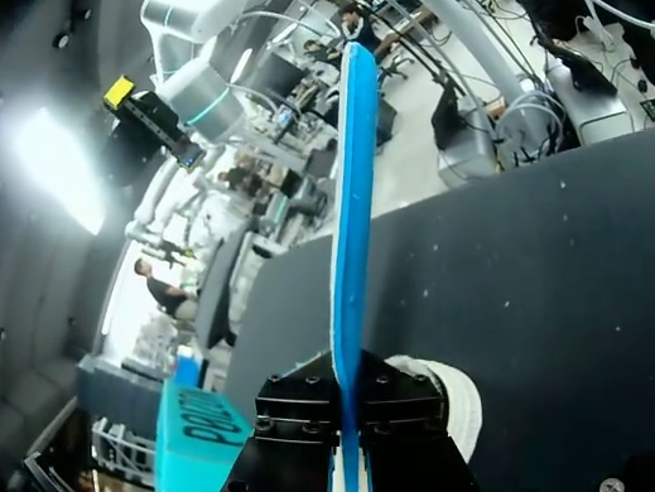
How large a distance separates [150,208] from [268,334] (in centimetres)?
112.6

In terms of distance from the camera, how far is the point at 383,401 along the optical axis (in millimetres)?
69

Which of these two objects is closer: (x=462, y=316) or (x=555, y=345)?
(x=555, y=345)

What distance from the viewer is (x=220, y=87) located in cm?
39.7

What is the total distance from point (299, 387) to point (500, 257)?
0.552 ft

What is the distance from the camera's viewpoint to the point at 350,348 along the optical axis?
0.083 meters

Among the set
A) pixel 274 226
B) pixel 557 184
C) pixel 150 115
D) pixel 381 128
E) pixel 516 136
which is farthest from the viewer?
pixel 274 226

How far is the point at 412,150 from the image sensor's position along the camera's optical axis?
170.2 cm

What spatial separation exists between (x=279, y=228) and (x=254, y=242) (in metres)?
1.984

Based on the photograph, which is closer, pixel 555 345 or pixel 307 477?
pixel 307 477

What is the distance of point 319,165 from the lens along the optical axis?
1.945 meters

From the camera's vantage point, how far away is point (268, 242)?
138.0 cm

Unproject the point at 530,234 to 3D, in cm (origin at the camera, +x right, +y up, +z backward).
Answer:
(14.5, 1.1, -15.1)

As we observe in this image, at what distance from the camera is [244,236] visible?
1.294m

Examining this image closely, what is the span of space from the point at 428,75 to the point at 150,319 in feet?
18.805

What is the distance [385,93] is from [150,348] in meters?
5.687

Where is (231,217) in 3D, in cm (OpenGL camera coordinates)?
(-160.9, 48.3, -426.7)

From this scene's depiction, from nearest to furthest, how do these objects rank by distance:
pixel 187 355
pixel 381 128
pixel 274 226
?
1. pixel 187 355
2. pixel 381 128
3. pixel 274 226

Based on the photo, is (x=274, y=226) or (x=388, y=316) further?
(x=274, y=226)

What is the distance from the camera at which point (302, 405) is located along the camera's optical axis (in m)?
0.070

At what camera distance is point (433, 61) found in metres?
0.980

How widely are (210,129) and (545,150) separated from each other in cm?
103.6

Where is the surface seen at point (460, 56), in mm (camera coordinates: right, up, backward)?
(1085, 1657, -1647)
